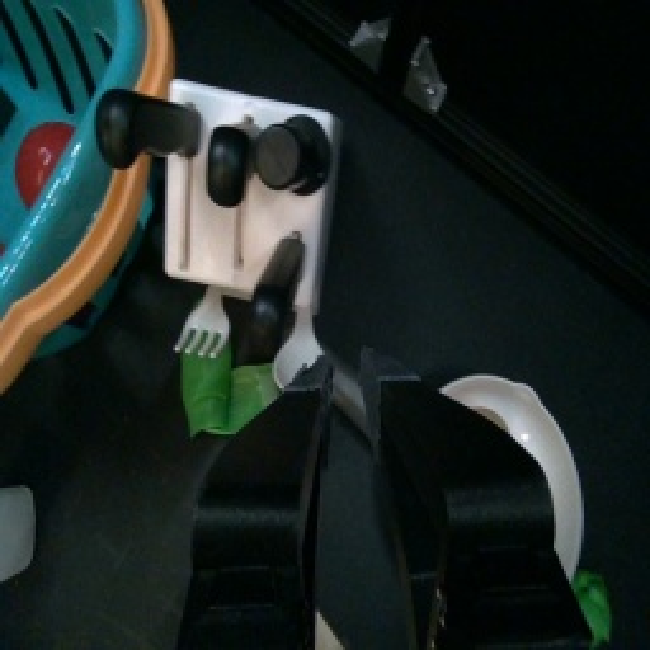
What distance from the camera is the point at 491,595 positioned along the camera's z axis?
66 mm

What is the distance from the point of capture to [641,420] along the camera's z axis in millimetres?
268

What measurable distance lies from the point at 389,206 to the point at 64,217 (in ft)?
0.694

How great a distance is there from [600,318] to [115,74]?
32.1cm

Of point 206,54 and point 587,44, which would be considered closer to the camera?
point 587,44

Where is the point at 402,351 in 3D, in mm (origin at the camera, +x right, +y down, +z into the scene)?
(55, 13, 282)

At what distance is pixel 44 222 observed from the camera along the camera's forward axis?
16.6cm

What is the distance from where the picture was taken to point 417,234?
298mm

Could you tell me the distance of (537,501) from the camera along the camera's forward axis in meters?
0.071

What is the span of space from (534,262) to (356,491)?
0.179 meters

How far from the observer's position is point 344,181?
0.307m

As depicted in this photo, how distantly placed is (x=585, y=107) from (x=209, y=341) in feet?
0.865

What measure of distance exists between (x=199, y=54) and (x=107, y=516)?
0.914 feet

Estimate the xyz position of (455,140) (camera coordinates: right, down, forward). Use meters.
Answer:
(0.101, -0.107, 0.305)

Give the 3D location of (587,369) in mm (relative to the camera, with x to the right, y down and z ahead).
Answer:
(183, 23, 275)

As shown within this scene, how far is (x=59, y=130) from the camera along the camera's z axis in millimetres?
261

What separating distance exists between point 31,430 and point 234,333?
151 mm

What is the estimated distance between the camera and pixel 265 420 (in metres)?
0.097

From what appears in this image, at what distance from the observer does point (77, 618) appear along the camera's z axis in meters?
0.253
